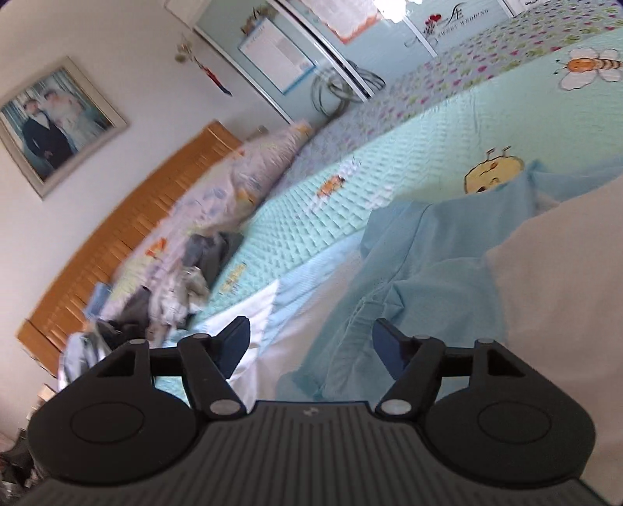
I want to know how far the spot at pixel [189, 51] is from the camera. I need it in meters. Use a full sentence.

The z-distance from the camera to the spot at pixel [189, 51] is 1.76 m.

In terms of distance to the camera, which is greater: the spot at pixel [339, 13] or the spot at pixel [535, 129]? Use a full sentence.

Looking at the spot at pixel [339, 13] and the spot at pixel [535, 129], the one further back is the spot at pixel [339, 13].

How far away does the spot at pixel [271, 146] sit from the point where this was shot (meters)? Use a full sentence.

The spot at pixel [271, 146] is at a depth of 1.29 m.

Does the spot at pixel [220, 236] lie beyond 2 m of the camera?

No

What's the camera's distance to the spot at pixel [118, 224] (meters)? Use a full sentence.

The spot at pixel [118, 224] has a depth from the camera of 1.20 m.

Can you tell how far the spot at pixel [289, 218] is from the camera (meters)? Use a full sentence.

In camera coordinates, the spot at pixel [289, 218] has a depth of 0.66 m.

For the log: distance between the spot at pixel [339, 13] and the spot at pixel [189, 51] (meters)? Use a full sentence.

A straight line from the spot at pixel [339, 13] to the spot at pixel [189, 51] would be 1.20 m long.

Please estimate how far the spot at pixel [535, 129] lies from the spot at pixel [118, 224]. I need it in meters. Use a full sentence.

The vector from the spot at pixel [535, 129] to the spot at pixel [118, 224] has a length of 1.55 m.

